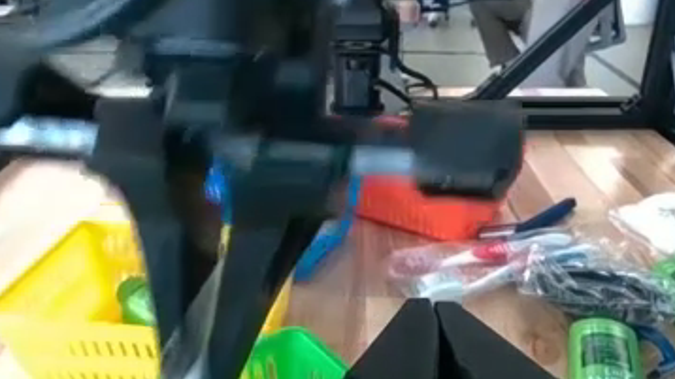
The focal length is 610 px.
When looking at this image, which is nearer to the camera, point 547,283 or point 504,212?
point 547,283

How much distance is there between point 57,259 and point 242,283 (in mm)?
236

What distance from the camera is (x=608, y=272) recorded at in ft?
1.25

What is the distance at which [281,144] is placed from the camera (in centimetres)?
17.7

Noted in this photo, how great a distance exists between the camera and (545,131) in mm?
718

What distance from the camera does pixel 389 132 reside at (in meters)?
0.17

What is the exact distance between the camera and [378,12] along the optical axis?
0.65 meters

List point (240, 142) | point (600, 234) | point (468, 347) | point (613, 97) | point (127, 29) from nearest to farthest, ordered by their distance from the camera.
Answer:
point (468, 347)
point (127, 29)
point (240, 142)
point (600, 234)
point (613, 97)

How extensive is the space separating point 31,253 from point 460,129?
1.364 feet

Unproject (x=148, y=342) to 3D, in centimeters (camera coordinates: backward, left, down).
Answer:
(-30.7, 9.4, 7.7)

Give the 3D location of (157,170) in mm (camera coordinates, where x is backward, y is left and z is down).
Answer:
(-175, 50, -5)

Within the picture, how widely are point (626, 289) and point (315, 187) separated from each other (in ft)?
0.90

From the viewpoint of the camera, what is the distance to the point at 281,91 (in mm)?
183

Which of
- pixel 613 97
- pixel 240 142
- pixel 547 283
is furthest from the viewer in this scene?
pixel 613 97

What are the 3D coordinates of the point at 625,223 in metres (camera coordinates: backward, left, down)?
(-0.475, -0.231, 0.027)

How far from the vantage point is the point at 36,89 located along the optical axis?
7.26 inches

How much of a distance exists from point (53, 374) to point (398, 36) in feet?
1.70

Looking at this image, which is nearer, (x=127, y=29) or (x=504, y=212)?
(x=127, y=29)

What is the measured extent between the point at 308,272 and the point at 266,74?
0.28m

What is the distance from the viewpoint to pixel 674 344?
1.157 feet

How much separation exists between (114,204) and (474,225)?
12.34 inches

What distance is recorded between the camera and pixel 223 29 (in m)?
0.14

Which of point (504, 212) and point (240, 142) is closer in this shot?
point (240, 142)
